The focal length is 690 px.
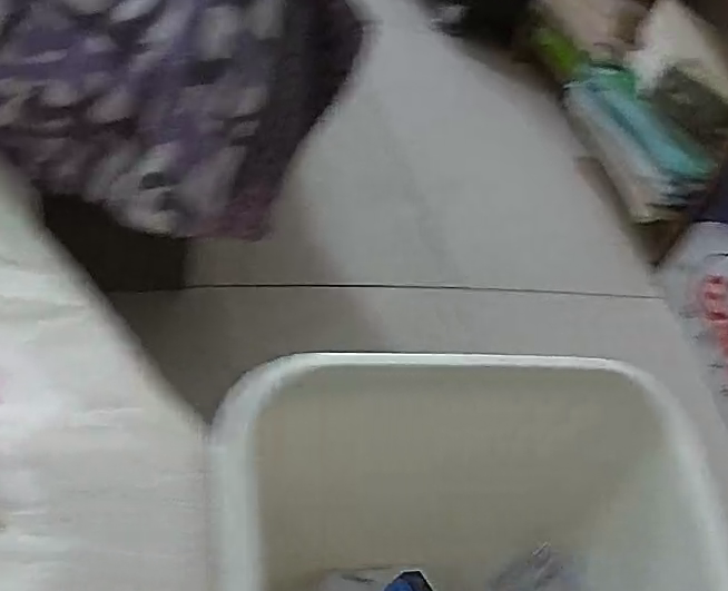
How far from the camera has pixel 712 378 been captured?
0.745 meters

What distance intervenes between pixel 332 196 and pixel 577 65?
1.652 feet

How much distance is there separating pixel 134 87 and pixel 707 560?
380mm

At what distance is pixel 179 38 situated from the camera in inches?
14.15

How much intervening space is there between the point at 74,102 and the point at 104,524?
0.268 m

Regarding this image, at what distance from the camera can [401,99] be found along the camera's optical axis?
3.077 feet

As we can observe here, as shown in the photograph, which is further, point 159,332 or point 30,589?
point 159,332

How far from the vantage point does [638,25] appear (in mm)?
909

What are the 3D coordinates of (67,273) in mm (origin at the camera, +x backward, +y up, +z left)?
(-300, 13, 137)

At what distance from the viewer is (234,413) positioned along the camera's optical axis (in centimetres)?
23.5

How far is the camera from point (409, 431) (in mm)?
291

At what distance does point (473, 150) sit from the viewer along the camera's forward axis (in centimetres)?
90.0

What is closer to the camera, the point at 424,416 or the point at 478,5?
the point at 424,416

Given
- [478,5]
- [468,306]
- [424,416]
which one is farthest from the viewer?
[478,5]

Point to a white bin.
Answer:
[691, 489]

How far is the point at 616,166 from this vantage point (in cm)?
85.8

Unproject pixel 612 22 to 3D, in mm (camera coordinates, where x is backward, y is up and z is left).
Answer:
(-906, 399, -384)

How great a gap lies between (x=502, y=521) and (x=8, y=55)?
1.270ft
